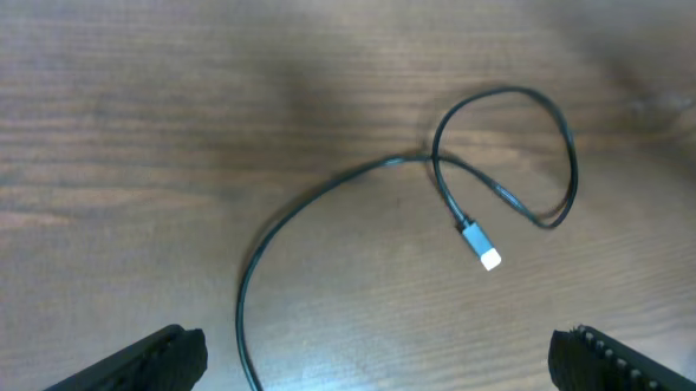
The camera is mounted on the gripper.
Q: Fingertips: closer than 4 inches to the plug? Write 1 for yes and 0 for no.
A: 0
